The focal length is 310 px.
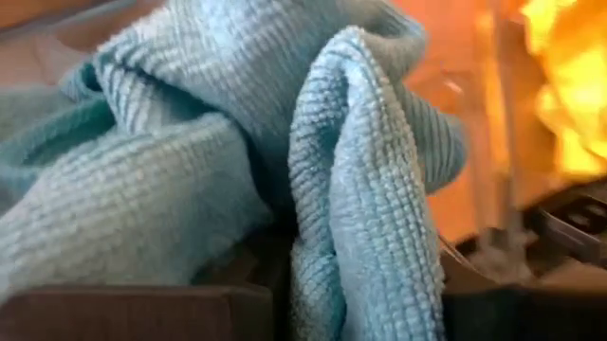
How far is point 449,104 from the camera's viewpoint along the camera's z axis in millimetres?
199

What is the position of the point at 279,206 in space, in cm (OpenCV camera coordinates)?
(-0.8, 1.0, 9.0)

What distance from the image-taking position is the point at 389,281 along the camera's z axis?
2.37 inches

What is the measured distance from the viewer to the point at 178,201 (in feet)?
0.218

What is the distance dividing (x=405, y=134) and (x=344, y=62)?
21 mm

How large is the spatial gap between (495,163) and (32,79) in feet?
0.917

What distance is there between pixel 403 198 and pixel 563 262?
24.4 cm

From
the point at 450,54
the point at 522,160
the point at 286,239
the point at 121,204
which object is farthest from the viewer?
the point at 522,160

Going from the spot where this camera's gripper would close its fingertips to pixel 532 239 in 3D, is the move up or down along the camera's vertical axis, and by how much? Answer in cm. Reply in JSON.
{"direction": "down", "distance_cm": 3.4}

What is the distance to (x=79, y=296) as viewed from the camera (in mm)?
35

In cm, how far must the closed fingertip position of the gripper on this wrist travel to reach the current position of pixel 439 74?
13.5

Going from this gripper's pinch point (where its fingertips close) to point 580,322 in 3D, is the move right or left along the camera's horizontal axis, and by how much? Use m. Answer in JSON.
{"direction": "right", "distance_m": 0.022}

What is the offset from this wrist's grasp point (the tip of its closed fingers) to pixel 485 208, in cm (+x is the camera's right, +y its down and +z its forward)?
(13.3, 0.9, 13.4)

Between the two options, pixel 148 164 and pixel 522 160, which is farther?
pixel 522 160

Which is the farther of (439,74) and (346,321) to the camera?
(439,74)

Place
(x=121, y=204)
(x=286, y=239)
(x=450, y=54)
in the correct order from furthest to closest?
(x=450, y=54)
(x=286, y=239)
(x=121, y=204)

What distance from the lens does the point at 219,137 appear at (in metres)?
0.074

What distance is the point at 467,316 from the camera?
0.048m

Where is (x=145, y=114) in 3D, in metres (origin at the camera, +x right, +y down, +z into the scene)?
(-0.038, -0.014, 0.072)

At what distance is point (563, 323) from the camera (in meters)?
0.036

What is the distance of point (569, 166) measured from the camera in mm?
212

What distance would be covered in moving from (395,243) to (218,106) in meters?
0.053

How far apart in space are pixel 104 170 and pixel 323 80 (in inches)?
1.94

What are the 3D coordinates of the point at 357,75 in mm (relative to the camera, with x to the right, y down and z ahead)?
(11, -21, 66)

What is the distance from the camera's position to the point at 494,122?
0.708ft

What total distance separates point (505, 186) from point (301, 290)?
236mm

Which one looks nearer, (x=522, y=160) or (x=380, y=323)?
(x=380, y=323)
